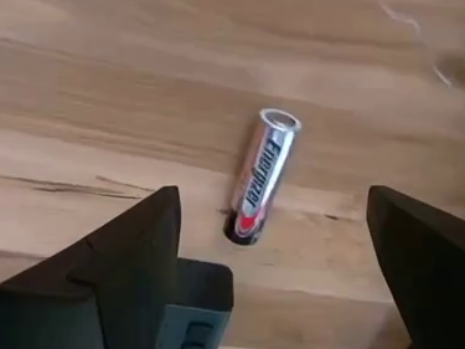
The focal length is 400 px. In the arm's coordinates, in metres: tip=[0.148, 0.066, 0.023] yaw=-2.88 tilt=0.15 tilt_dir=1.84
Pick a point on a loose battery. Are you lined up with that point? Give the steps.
Loose battery: pixel (259, 194)
Going straight down, the gripper lands at: (274, 146)
Gap right in the image ≈ -0.004 m
Gap up in the image ≈ -0.020 m
Image right, in the arm's axes = (cos(yaw), sin(yaw)) = (cos(-2.88), sin(-2.88)) = (-0.966, -0.259)
Image up, in the arm's axes = (-sin(yaw), cos(yaw)) = (0.259, -0.966)
Move = gap right × image right + gap up × image up = -0.004 × (-0.966, -0.259) + (-0.020) × (0.259, -0.966) = (-0.001, 0.020) m
Goal = tip + move = (0.148, 0.066) + (-0.001, 0.020) = (0.147, 0.086) m
Length of the move = √((-0.001)² + 0.020²) = 0.02002 m
Lined up (within 0.02 m)? 0.02002 ≥ 0.02, so no
